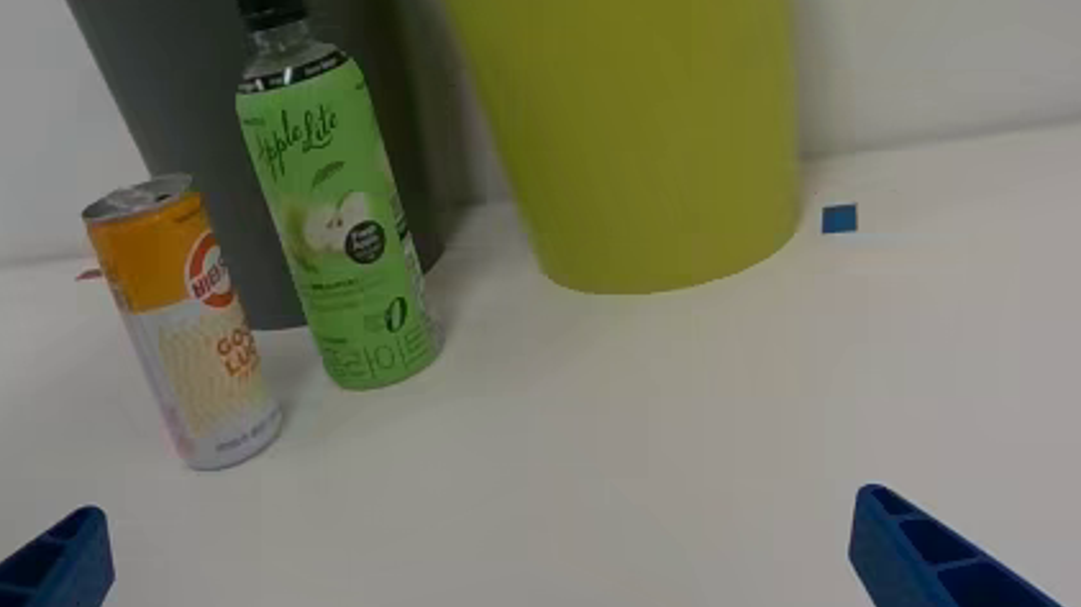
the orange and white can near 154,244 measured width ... 50 mm
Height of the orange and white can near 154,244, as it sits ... 132 mm
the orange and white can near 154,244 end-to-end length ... 136 mm
